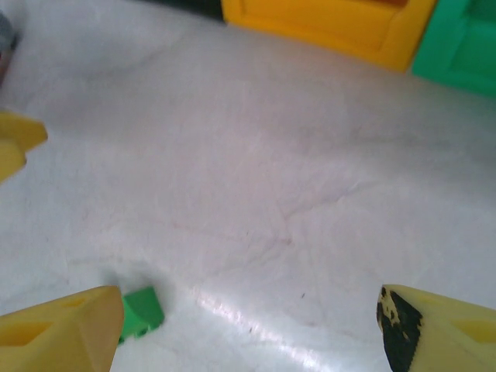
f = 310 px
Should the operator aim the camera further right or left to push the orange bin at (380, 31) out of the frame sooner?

Left

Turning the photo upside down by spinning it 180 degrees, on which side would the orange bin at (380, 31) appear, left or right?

Left

